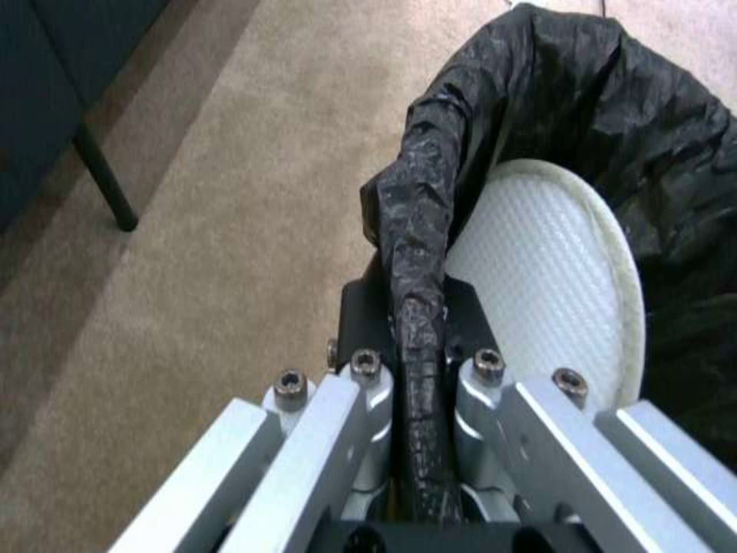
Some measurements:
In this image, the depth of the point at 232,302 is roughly 56.4 centimeters.
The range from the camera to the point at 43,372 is 49.0 centimeters.
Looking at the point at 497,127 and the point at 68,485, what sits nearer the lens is the point at 497,127.
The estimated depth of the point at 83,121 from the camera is 43.0 centimeters.
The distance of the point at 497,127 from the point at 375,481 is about 11.5 centimeters.
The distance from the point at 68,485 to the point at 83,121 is 32.4 centimeters.
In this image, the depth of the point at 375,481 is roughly 9.3 centimeters.
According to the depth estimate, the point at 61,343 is 50.7 centimeters from the camera.
